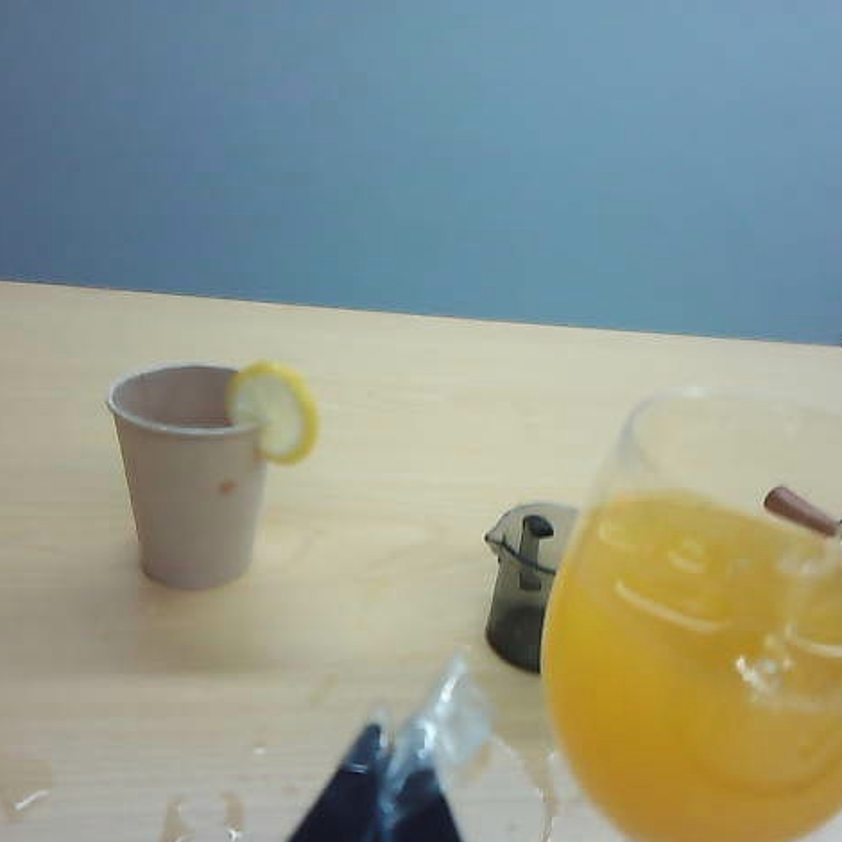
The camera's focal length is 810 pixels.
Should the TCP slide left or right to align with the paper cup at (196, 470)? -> left
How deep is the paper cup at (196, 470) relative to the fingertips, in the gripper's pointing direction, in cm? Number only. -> 24.2
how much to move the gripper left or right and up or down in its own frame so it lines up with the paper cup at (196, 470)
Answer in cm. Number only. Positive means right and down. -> -11.4, 11.0
